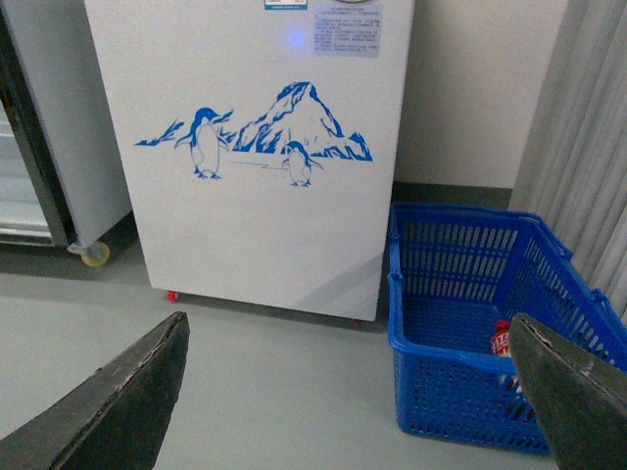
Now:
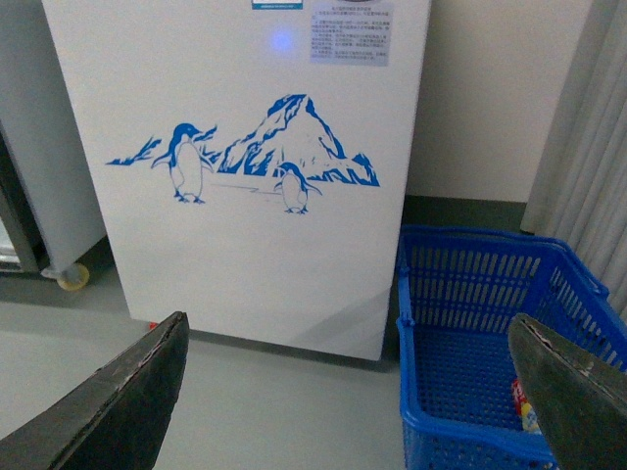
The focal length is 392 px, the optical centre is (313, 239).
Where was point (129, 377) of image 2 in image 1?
on the gripper
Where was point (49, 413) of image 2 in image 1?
on the gripper
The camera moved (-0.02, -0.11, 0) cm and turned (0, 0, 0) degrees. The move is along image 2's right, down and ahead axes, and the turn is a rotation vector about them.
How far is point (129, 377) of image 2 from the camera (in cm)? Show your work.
In image 1: it moves with the camera, so can't triangulate
Depth ~ 7.5 cm
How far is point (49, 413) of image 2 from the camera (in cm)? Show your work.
In image 1: it moves with the camera, so can't triangulate
Depth ~ 6.5 cm
